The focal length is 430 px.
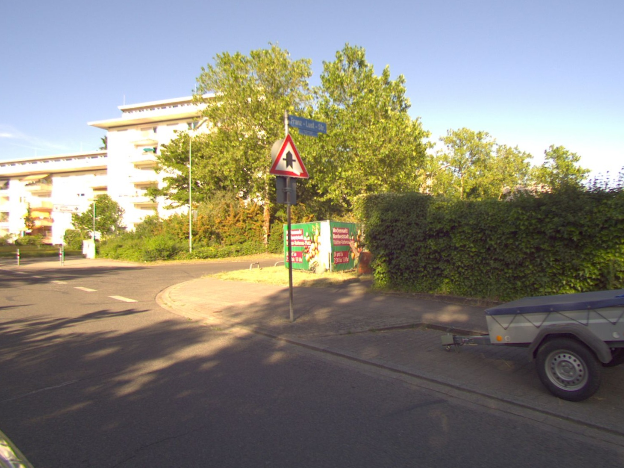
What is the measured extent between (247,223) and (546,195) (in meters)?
25.2

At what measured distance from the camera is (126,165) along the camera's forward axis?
62985 millimetres

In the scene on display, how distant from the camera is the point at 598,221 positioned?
6829 millimetres

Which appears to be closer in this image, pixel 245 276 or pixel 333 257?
pixel 245 276

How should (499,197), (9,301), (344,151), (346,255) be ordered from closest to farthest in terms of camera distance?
1. (499,197)
2. (9,301)
3. (346,255)
4. (344,151)

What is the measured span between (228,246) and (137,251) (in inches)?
226

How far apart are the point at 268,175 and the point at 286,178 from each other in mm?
12981

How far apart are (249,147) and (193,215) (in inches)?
252

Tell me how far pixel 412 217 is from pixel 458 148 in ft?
136

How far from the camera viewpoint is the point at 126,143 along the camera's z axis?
206 ft

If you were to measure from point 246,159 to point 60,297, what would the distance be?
29111 mm

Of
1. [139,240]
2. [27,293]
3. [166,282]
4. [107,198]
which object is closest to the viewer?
[27,293]

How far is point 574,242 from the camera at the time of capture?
711 cm

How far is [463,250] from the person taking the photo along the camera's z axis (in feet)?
28.4

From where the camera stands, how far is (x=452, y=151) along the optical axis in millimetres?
46978

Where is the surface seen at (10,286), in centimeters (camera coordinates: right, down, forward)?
(-751, 127, 1117)

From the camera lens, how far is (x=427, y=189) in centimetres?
984

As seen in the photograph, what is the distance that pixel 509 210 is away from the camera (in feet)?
26.0

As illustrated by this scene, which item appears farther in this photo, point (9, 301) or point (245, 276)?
point (245, 276)

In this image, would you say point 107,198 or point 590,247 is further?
point 107,198

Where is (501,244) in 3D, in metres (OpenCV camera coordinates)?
(3.69, 0.19, 8.07)

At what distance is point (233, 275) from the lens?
1197cm

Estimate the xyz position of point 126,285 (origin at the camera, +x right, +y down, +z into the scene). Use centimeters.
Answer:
(-466, 126, 1109)
